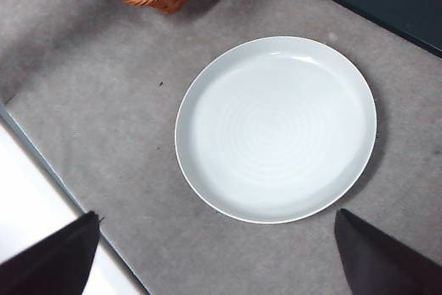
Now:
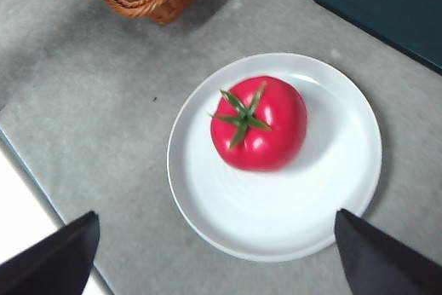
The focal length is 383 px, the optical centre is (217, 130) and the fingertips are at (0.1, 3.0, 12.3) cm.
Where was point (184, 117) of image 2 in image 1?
[189, 99]
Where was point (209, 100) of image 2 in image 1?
[212, 82]
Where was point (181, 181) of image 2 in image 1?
[189, 158]
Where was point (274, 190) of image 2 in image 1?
[276, 164]
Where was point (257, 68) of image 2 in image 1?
[258, 51]
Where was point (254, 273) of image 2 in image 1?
[259, 237]
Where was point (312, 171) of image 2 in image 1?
[311, 145]
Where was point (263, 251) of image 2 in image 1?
[267, 218]
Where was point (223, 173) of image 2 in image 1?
[228, 149]
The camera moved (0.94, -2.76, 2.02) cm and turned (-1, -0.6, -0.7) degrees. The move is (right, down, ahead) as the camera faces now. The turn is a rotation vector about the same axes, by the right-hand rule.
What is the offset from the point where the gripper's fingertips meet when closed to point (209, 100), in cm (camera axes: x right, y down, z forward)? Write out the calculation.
In image 1: (212, 82)
Lens distortion: small
Corrected for the turn = (212, 82) rotated by (1, 0.6, 0.7) degrees = (217, 75)
Parallax in y = 75 - 100 = -25 px
Pixels from centre = 75 - 130 = -55 px
Depth = (focal length * move down - pixels from centre * move ahead) / parallax = (383 * (-2.76) - (-55) * 2.02) / (-25) = (-1057.08 - (-111.1)) / (-25) = -945.98 / (-25) = 37.8 cm
Right of the camera = (x - centre x) * depth / focal length = (209 - 217) * 37.8 / 383 = -0.8 cm
Down from the camera = (y - centre y) * depth / focal length = (100 - 130) * 37.8 / 383 = -3.0 cm
Offset = (right, down, depth) - fingertips = (-0.8, -3.0, 37.8) - (0.1, 3.0, 12.3) = (-0.9, -6.0, 25.5) cm
Would the fingertips close on that exact spot? no
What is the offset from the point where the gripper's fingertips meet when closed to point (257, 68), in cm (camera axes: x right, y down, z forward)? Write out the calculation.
In image 1: (258, 51)
Lens distortion: small
Corrected for the turn = (258, 51) rotated by (1, 0.6, 0.7) degrees = (263, 44)
Parallax in y = 44 - 68 = -24 px
Pixels from centre = 44 - 130 = -86 px
Depth = (focal length * move down - pixels from centre * move ahead) / parallax = (383 * (-2.76) - (-86) * 2.02) / (-24) = (-1057.08 - (-173.72)) / (-24) = -883.36 / (-24) = 36.8 cm
Right of the camera = (x - centre x) * depth / focal length = (257 - 217) * 36.8 / 383 = 3.8 cm
Down from the camera = (y - centre y) * depth / focal length = (68 - 130) * 36.8 / 383 = -6.0 cm
Offset = (right, down, depth) - fingertips = (3.8, -6.0, 36.8) - (0.1, 3.0, 12.3) = (3.7, -9.0, 24.5) cm
Would the fingertips close on that exact spot? no
